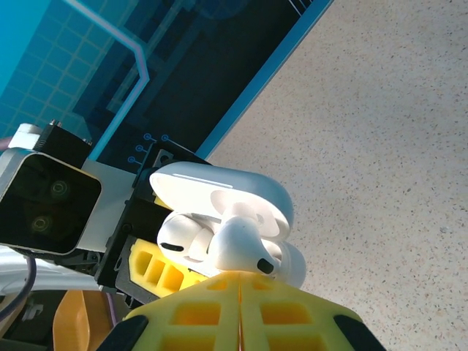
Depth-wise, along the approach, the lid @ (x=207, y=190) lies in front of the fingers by 2.3 centimetres.
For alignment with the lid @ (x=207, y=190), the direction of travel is left.
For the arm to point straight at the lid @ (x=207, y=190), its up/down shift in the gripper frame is 2.3 centimetres up.
